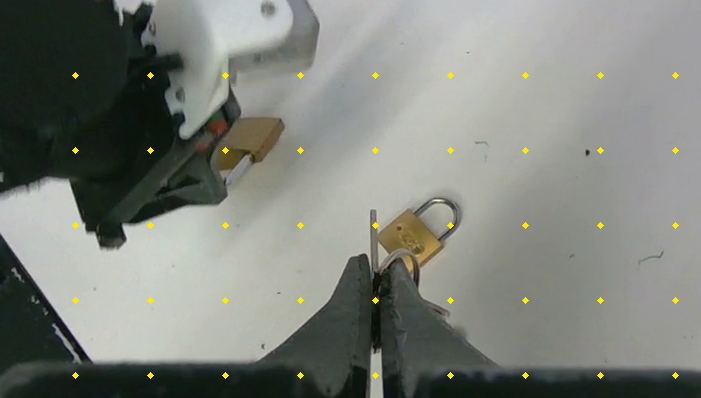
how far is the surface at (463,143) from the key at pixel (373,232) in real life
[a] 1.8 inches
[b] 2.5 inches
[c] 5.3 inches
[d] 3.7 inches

d

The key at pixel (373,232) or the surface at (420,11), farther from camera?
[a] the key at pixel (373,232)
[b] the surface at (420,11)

b

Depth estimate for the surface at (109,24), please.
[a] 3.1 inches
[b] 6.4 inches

b

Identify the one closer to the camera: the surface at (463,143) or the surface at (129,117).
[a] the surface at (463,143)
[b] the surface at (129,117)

b

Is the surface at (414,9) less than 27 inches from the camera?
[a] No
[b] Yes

b

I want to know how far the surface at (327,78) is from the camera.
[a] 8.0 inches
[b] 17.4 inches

b

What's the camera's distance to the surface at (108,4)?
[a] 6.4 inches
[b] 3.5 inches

a

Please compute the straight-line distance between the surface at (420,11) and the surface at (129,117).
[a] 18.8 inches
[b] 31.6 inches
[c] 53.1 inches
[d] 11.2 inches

d

